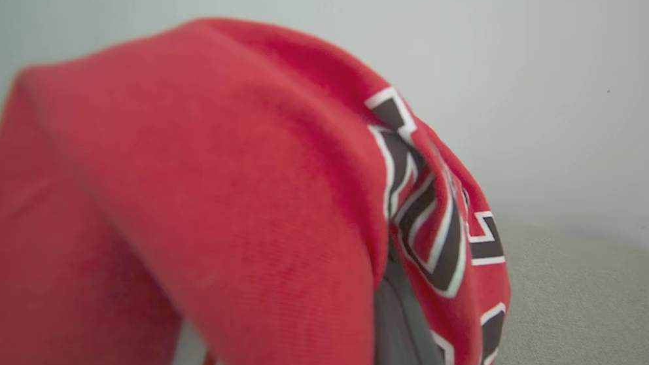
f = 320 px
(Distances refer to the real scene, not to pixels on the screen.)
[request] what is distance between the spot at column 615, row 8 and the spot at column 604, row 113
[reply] around 17.3 cm
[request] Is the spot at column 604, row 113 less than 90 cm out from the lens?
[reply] yes
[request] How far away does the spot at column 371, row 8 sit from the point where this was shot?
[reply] around 51.6 cm
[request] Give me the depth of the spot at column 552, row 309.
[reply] around 32.0 cm
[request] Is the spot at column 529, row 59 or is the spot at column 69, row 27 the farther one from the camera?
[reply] the spot at column 69, row 27
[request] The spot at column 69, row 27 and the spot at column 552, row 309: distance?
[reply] around 89.1 cm
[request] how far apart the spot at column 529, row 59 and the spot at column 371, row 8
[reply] around 27.7 cm
